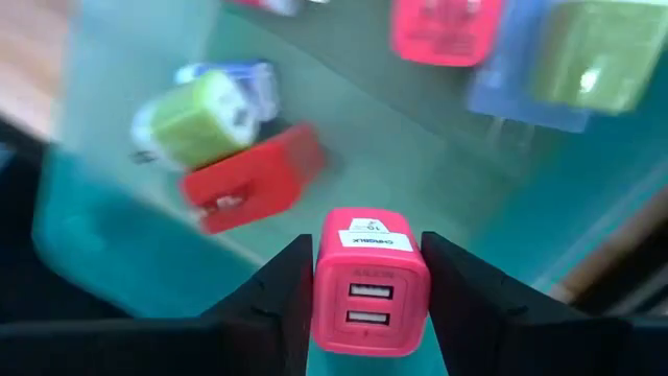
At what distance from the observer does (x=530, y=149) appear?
0.17 metres

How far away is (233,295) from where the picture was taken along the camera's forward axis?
0.07 m

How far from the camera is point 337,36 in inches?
6.79

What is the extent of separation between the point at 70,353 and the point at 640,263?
0.827 feet

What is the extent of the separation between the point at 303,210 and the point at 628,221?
18.4 centimetres

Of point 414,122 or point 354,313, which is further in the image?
point 414,122

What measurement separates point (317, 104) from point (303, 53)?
0.091 feet

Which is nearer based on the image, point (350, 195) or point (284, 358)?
point (284, 358)

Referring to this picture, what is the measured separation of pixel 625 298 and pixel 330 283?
0.673 feet

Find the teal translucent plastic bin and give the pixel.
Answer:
(99, 198)

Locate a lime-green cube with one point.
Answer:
(196, 123)

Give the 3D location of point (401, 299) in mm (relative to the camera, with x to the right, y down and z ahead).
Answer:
(17, 31, 96)

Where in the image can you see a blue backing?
[508, 78]

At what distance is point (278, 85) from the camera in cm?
19.0

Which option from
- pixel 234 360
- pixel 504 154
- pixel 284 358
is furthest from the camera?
pixel 504 154

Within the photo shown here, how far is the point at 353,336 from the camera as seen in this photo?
3.88 inches

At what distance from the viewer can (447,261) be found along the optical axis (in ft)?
0.28

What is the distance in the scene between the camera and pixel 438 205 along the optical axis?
19.8 centimetres

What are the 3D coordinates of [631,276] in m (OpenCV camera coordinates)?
(0.168, 0.051, 0.194)

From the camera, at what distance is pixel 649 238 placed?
0.18m
